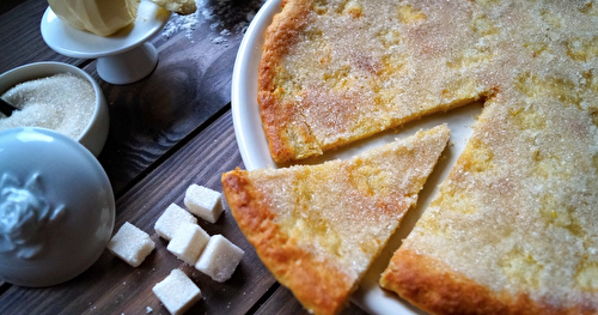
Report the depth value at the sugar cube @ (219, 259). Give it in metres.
About 0.303 metres from the camera.

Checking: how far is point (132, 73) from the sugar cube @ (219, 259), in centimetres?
Around 13.7 centimetres.

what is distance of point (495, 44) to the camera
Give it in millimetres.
It's about 345 millimetres away.

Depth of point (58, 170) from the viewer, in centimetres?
It's about 29.6 centimetres away.

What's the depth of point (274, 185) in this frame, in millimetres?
I'd say 299 millimetres.

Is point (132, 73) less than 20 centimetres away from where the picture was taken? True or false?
False

